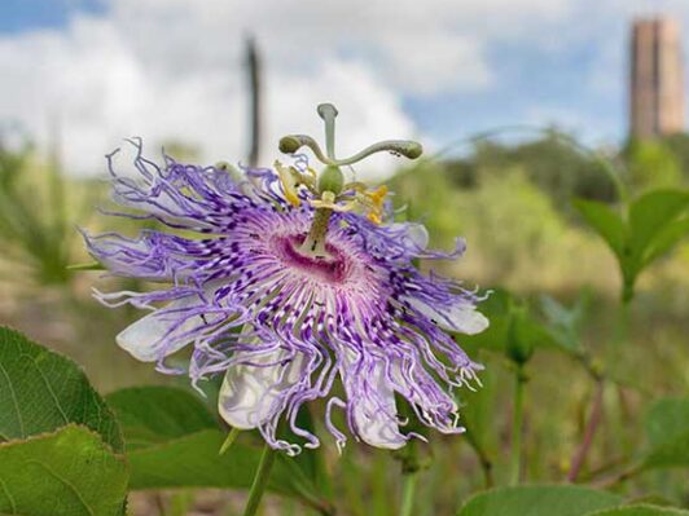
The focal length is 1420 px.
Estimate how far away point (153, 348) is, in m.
0.25
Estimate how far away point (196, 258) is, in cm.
25.9
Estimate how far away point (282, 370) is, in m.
0.25
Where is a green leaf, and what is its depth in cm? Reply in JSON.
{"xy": [196, 446], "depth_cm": 26.6}
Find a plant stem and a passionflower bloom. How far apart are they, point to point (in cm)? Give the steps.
Plant stem: pixel (517, 427), depth ≈ 30.8 cm
Passionflower bloom: pixel (290, 295), depth ≈ 26.0 cm
Offset across the image ≈ 5.2 cm
Depth offset = 30.8 - 26.0 = 4.8 cm
Total distance = sqrt(offset across the image^2 + depth offset^2) = sqrt(5.2^2 + 4.8^2) = 7.1 cm
